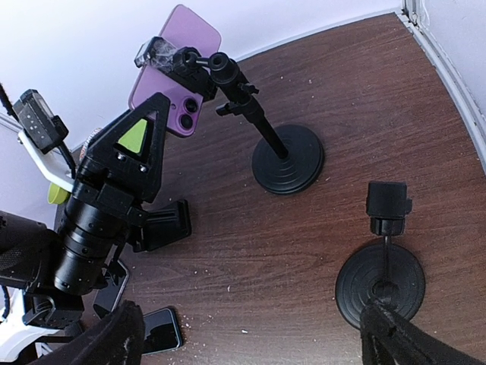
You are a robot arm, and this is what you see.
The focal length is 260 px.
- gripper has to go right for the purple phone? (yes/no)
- no
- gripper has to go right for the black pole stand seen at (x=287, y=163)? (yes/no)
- yes
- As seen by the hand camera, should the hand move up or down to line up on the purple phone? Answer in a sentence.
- Move the hand up.
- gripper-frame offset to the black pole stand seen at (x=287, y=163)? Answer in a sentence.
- Shift 0.055 m right, 0.036 m down and 0.282 m forward.
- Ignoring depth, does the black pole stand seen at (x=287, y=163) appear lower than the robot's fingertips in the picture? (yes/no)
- No.
